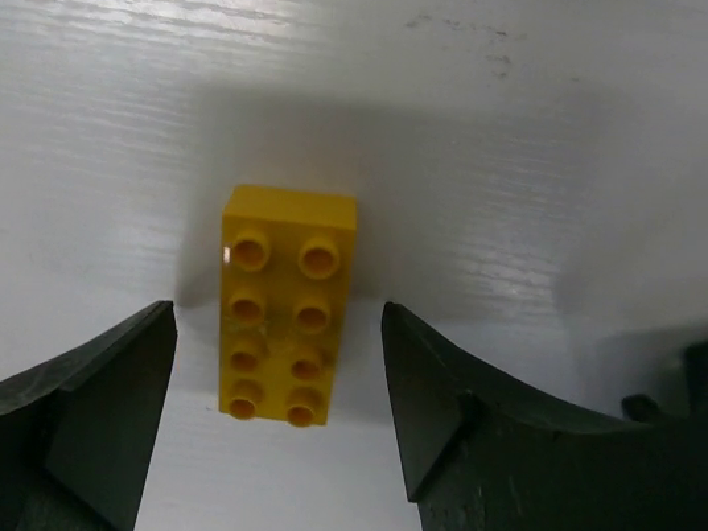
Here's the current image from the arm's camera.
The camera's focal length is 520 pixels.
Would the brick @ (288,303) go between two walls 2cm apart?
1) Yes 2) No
2

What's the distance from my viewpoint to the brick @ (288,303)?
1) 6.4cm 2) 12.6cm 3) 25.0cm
2

